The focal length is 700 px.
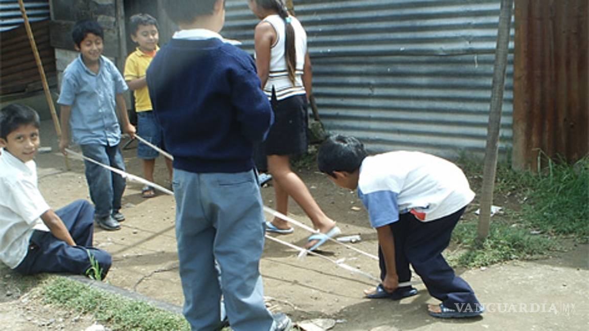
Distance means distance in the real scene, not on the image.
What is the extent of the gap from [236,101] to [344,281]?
1772 millimetres

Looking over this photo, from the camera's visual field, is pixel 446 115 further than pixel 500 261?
Yes

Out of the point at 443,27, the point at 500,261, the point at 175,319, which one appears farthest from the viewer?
the point at 443,27

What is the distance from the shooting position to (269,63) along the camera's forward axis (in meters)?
4.82

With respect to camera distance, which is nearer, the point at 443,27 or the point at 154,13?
the point at 443,27

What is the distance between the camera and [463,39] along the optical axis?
6273 mm

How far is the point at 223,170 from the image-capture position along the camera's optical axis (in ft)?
9.80

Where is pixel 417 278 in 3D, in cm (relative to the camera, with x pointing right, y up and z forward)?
(74, -68, 417)

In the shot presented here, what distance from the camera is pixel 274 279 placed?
436 cm

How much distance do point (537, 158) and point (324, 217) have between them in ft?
6.99

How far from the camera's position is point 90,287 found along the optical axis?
410 cm

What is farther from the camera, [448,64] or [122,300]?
[448,64]

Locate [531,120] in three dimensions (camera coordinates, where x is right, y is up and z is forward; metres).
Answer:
(1.99, 0.38, 5.82)

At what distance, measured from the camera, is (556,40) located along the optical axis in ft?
18.4

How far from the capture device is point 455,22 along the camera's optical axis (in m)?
6.29

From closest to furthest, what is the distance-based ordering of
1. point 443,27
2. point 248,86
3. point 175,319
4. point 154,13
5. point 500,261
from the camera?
1. point 248,86
2. point 175,319
3. point 500,261
4. point 443,27
5. point 154,13

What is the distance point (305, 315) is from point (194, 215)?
3.31 ft

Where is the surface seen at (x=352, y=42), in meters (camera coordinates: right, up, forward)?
(0.58, 1.24, 7.02)

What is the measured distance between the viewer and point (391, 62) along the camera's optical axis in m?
6.81

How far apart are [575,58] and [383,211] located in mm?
2980

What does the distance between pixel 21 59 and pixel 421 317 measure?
8.04m

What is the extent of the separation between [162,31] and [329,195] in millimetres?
3594

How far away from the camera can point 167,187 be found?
680 cm
